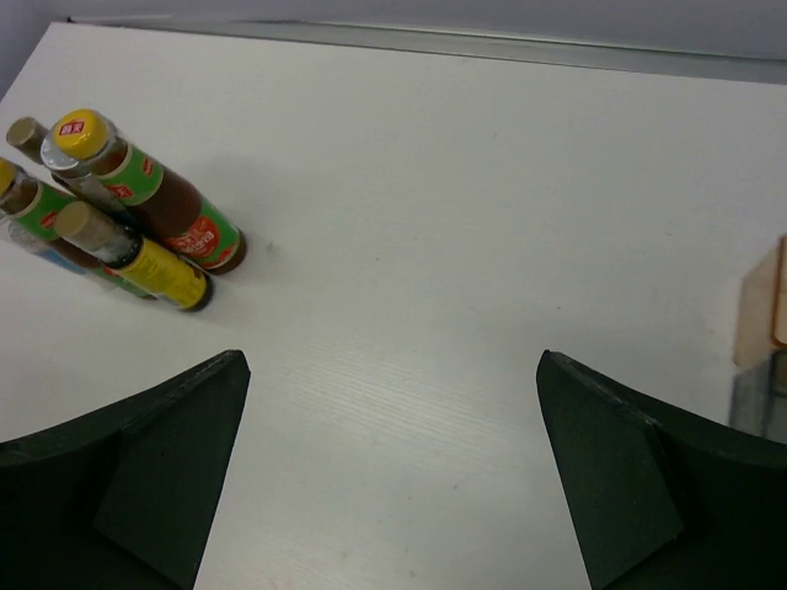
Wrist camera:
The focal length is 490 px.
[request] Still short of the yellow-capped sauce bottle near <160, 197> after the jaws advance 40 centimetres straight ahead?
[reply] No.
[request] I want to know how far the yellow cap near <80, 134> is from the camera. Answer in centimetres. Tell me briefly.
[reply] Roughly 30.6 centimetres from the viewpoint.
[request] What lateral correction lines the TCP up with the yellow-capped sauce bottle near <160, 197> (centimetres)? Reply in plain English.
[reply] Roughly 17.5 centimetres to the left for the yellow-capped sauce bottle near <160, 197>.
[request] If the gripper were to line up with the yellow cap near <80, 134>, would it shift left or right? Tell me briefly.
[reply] Hmm, left.
